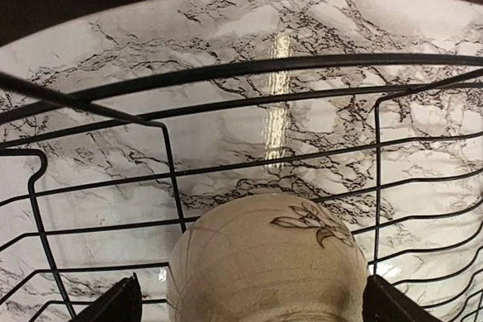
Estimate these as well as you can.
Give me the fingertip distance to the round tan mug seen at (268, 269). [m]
I estimate 0.013 m.
